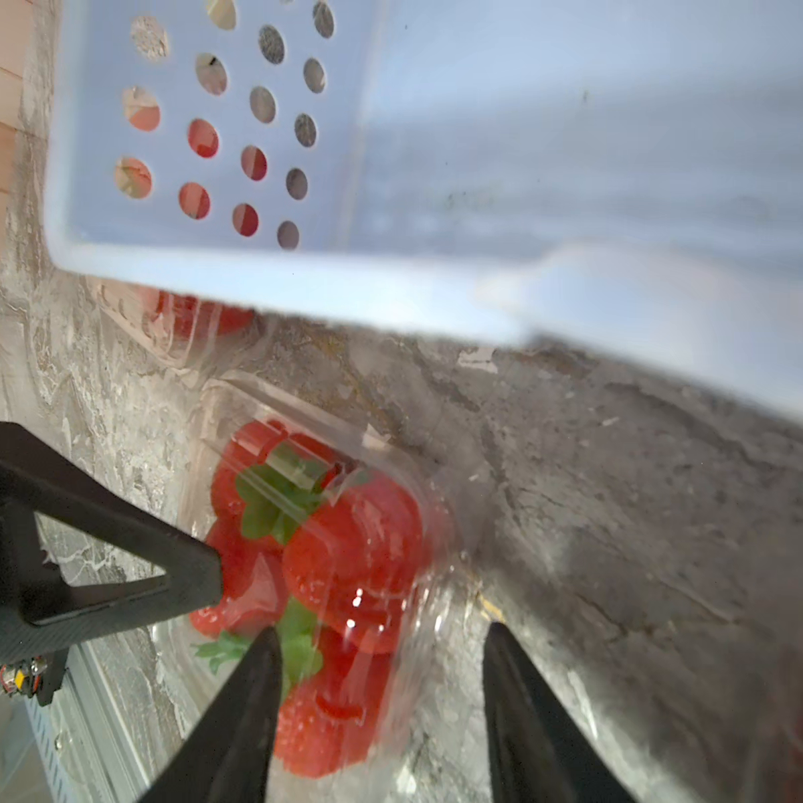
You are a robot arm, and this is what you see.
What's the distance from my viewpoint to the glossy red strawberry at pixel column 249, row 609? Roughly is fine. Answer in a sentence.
The glossy red strawberry at pixel column 249, row 609 is at a depth of 12 centimeters.
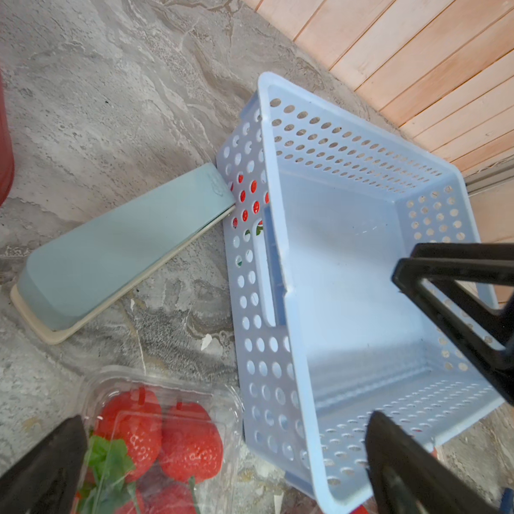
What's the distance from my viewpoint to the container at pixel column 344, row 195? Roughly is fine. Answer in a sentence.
The container at pixel column 344, row 195 is at a depth of 36 centimeters.
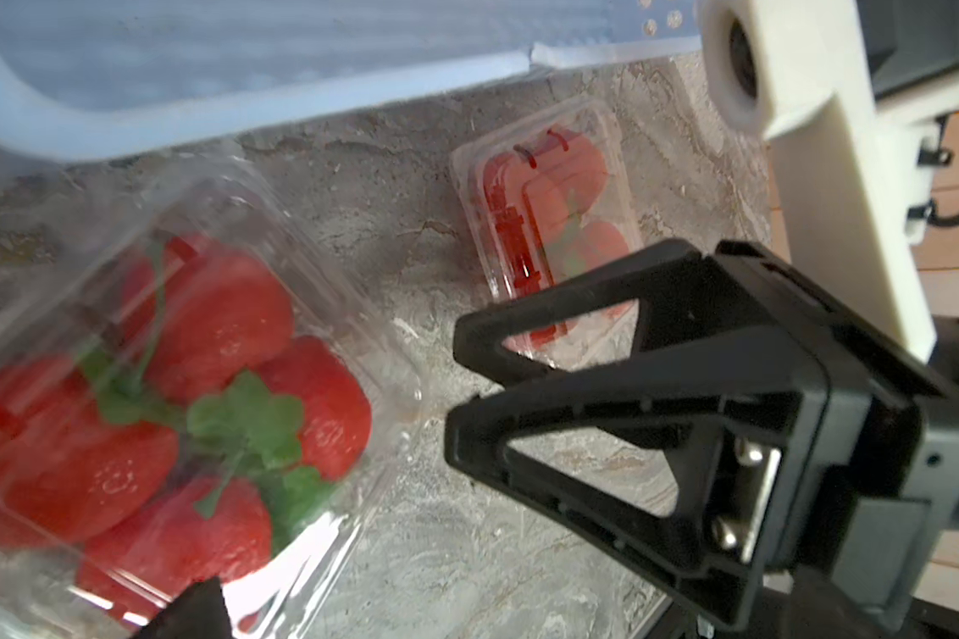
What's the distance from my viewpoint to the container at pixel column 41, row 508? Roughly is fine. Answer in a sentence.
The container at pixel column 41, row 508 is at a depth of 11 centimeters.
